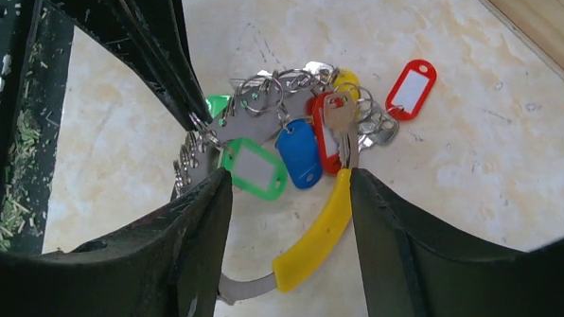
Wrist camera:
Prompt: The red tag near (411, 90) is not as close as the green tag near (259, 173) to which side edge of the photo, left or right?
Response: Left

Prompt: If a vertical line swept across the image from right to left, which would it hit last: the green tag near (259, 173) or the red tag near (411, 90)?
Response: The green tag

